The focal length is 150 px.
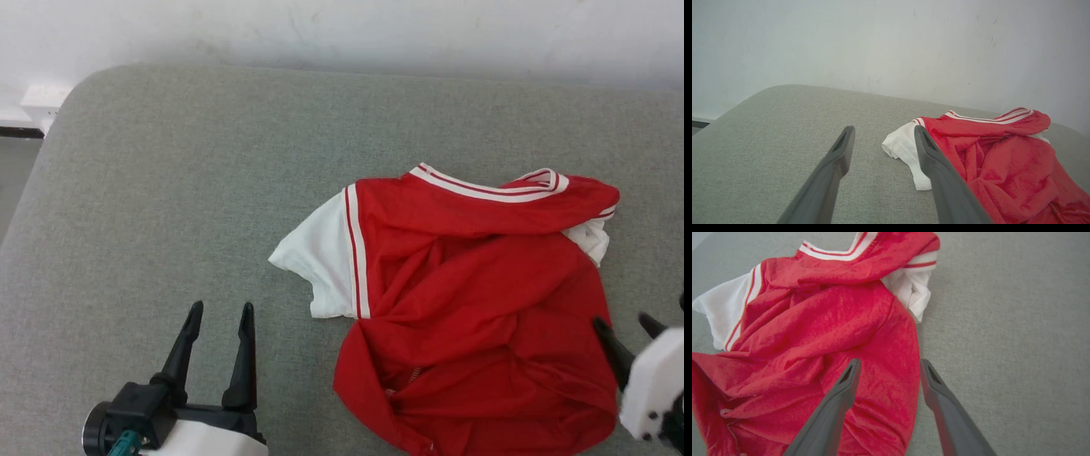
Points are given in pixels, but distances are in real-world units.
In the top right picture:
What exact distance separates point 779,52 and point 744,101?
10.14 inches

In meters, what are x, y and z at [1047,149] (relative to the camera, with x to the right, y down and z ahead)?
(0.256, 0.067, 0.239)

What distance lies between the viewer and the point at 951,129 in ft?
0.931

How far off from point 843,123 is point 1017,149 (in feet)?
0.991

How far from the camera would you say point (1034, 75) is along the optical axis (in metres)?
0.580

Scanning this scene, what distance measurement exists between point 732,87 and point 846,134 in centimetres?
79.7

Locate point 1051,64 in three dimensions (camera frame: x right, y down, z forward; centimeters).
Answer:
(61.9, -16.9, 55.6)

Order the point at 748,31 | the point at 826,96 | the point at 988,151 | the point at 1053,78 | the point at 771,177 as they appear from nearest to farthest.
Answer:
the point at 771,177 < the point at 988,151 < the point at 826,96 < the point at 748,31 < the point at 1053,78

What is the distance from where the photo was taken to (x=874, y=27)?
496 millimetres

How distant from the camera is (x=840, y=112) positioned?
0.330m

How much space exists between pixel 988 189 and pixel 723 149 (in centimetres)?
36.7

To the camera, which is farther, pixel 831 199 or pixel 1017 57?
pixel 1017 57

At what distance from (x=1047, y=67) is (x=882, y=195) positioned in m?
0.767

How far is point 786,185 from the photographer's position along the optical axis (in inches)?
7.29

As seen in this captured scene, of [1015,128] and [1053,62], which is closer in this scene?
[1015,128]

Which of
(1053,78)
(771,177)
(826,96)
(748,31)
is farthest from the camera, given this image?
(1053,78)

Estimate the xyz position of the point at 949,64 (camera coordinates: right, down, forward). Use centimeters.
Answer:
(22.0, -16.0, 56.2)

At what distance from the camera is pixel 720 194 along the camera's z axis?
16.7 cm

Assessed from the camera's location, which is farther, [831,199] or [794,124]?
[794,124]

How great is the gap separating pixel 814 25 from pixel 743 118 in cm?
35.2

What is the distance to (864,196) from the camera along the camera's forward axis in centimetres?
18.7

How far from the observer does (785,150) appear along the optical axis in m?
0.226

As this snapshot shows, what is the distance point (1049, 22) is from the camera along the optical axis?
0.481 meters
